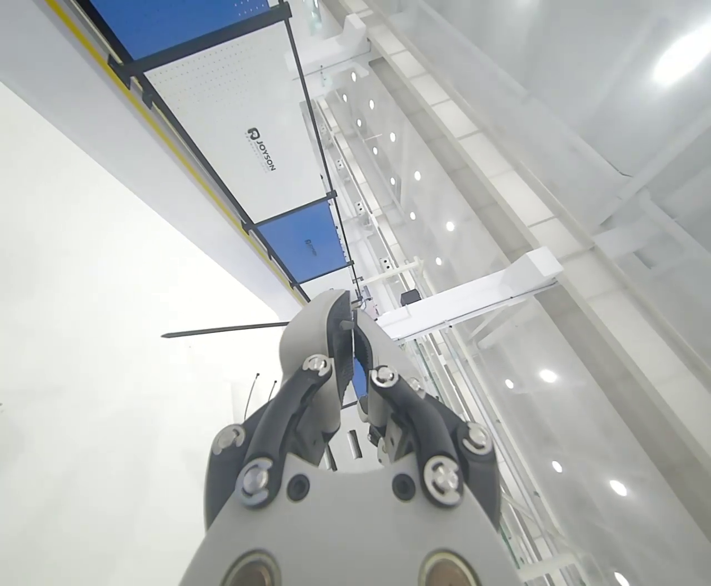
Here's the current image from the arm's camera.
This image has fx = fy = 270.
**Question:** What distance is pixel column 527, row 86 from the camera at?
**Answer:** 2.51 m

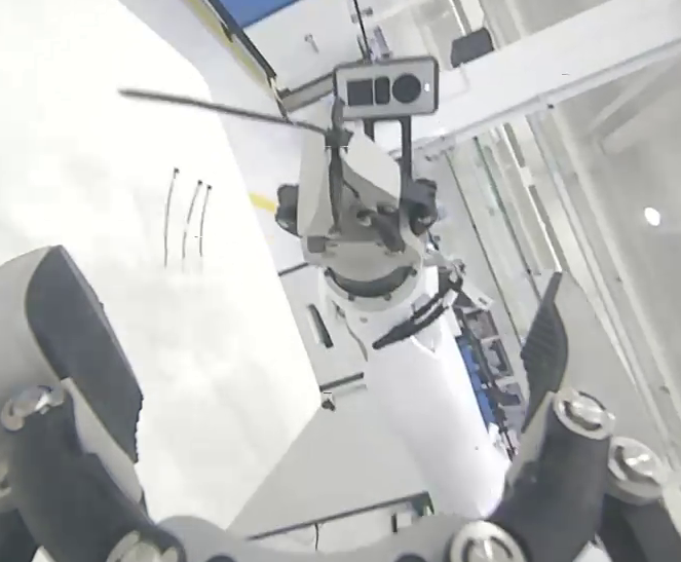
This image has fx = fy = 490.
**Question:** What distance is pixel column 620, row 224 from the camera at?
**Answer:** 4.48 m

